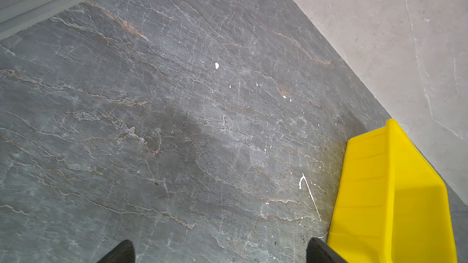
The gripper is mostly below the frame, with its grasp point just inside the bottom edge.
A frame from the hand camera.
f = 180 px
Compared with the fingertips, the yellow bin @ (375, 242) sits off to the side by 18.4 centimeters to the right.
Along the gripper's pointing direction, the yellow bin lies ahead of the fingertips by 7.9 centimeters.
